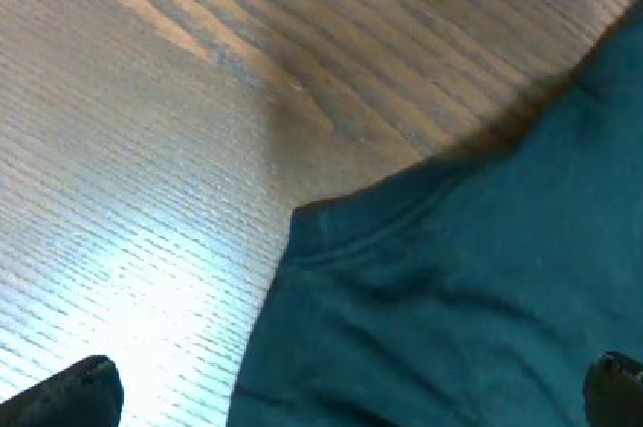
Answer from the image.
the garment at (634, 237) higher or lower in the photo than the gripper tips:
higher
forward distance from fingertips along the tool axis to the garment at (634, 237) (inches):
6.0
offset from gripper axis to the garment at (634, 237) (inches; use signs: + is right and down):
(5.7, 2.2)
